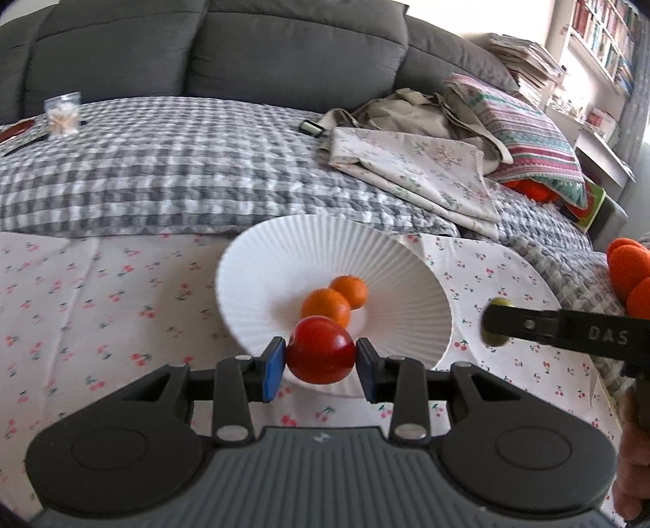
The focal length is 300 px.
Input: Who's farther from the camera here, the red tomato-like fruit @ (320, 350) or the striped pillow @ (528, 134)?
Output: the striped pillow
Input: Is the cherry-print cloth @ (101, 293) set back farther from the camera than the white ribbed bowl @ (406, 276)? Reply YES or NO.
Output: NO
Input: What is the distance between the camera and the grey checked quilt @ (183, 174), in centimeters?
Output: roughly 31.7 cm
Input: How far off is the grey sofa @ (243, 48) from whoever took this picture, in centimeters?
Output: roughly 60.3 cm
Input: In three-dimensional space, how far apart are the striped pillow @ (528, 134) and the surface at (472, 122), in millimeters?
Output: roughly 139 mm
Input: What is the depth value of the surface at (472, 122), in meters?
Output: roughly 0.571 m
